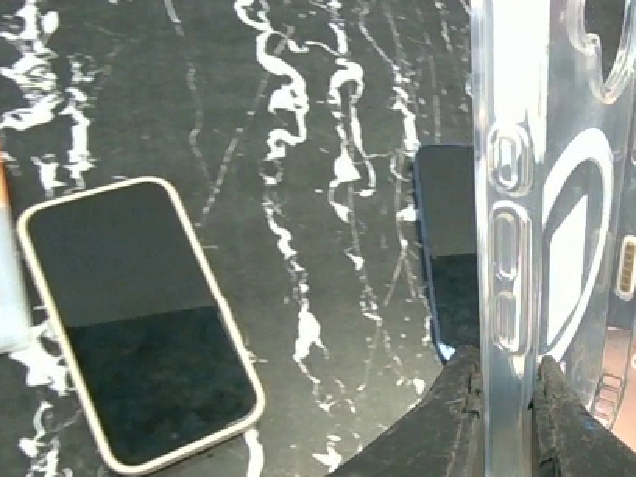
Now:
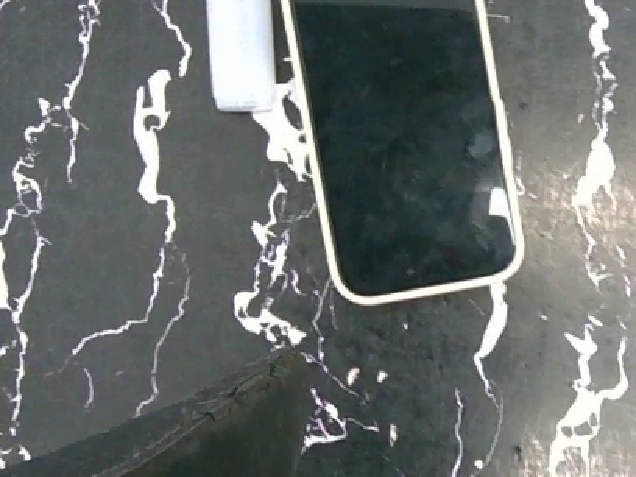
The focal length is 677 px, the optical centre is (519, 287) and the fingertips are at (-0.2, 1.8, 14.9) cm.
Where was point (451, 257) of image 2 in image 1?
[206, 416]
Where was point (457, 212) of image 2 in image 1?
[204, 382]
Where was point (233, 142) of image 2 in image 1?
out of view
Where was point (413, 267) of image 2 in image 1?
[176, 431]
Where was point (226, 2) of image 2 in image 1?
out of view
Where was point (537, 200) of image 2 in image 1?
[266, 362]
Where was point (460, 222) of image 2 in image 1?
[209, 388]
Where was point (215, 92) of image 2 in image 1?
out of view
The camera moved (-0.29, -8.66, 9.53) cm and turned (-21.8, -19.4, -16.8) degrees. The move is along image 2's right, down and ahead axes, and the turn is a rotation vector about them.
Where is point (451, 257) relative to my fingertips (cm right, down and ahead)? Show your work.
Same point in image 1: (206, 416)
Lens distortion: small
Without the rotation = (206, 416) rotated by (21.8, 19.4, 16.8) degrees = (466, 99)
Disparity in y = 99 − 257 = -158 px
Pixels from centre = 99 − 287 = -188 px
Depth = (focal length × move down − pixels from centre × move ahead) ÷ disparity = (677 × (-8.66) − (-188) × 9.53) ÷ (-158) = (-5862.82 − (-1791.64)) ÷ (-158) = -4071.18 ÷ (-158) = 25.8 cm
Right of the camera = (x − centre x) × depth ÷ focal length = (451 − 519) × 25.8 ÷ 677 = -2.6 cm
Down from the camera = (y − centre y) × depth ÷ focal length = (257 − 287) × 25.8 ÷ 677 = -1.1 cm
From the fingertips = (right, down, depth) − fingertips = (-2.6, -1.1, 25.8) − (-0.2, 1.8, 14.9) = (-2.4, -2.9, 10.9) cm
Is that point where the fingertips would close? no
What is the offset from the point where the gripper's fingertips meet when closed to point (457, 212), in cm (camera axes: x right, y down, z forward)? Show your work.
Same point in image 1: (204, 382)
Lens distortion: small
Without the rotation = (204, 382) rotated by (21.8, 19.4, 16.8) degrees = (470, 66)
Disparity in y = 66 − 212 = -146 px
Pixels from centre = 66 − 287 = -221 px
Depth = (focal length × move down − pixels from centre × move ahead) ÷ disparity = (677 × (-8.66) − (-221) × 9.53) ÷ (-146) = (-5862.82 − (-2106.13)) ÷ (-146) = -3756.69 ÷ (-146) = 25.7 cm
Right of the camera = (x − centre x) × depth ÷ focal length = (457 − 519) × 25.7 ÷ 677 = -2.4 cm
Down from the camera = (y − centre y) × depth ÷ focal length = (212 − 287) × 25.7 ÷ 677 = -2.8 cm
From the fingertips = (right, down, depth) − fingertips = (-2.4, -2.8, 25.7) − (-0.2, 1.8, 14.9) = (-2.2, -4.6, 10.8) cm
Is that point where the fingertips would close? no
